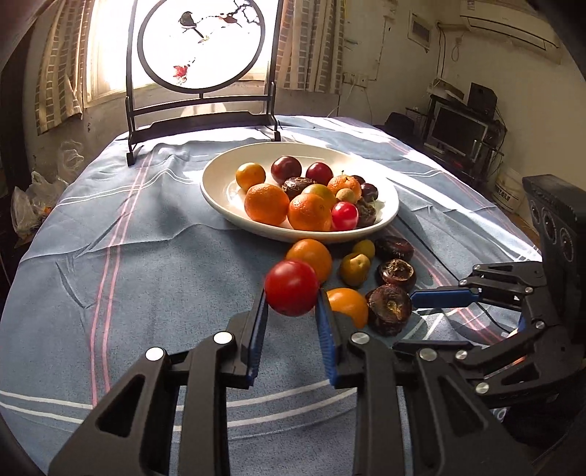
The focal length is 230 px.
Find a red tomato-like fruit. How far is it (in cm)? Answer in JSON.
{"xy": [292, 285], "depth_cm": 10.8}
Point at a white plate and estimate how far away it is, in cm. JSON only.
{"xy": [220, 189], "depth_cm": 27.0}
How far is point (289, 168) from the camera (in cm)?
28.4
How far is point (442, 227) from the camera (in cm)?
28.5
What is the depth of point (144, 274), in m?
0.173
